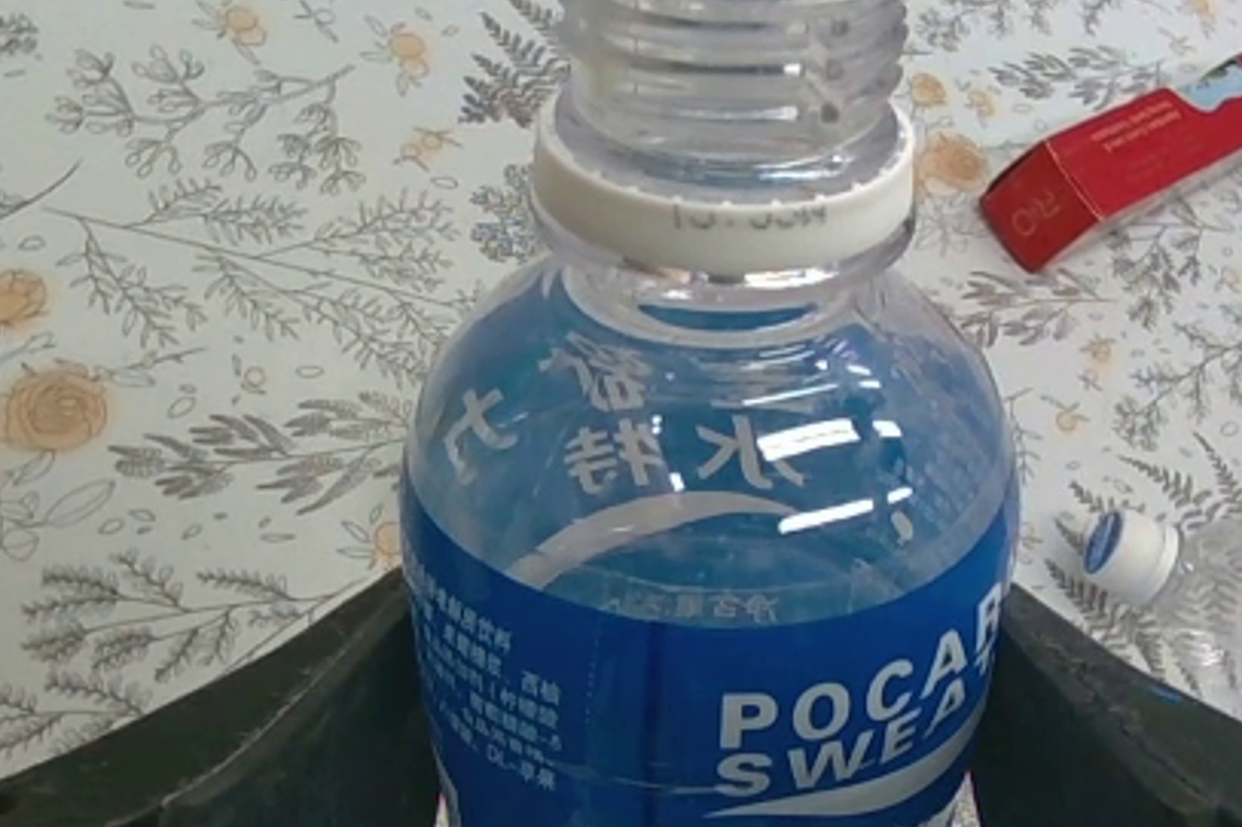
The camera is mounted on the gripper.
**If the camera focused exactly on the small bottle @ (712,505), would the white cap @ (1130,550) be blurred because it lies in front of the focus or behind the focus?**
behind the focus

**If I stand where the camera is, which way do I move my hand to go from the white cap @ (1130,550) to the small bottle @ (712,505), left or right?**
left

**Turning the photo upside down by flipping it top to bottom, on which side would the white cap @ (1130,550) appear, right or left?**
right

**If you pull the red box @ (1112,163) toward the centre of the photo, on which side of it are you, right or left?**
left

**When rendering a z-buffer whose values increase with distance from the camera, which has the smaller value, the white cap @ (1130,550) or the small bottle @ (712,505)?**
the small bottle

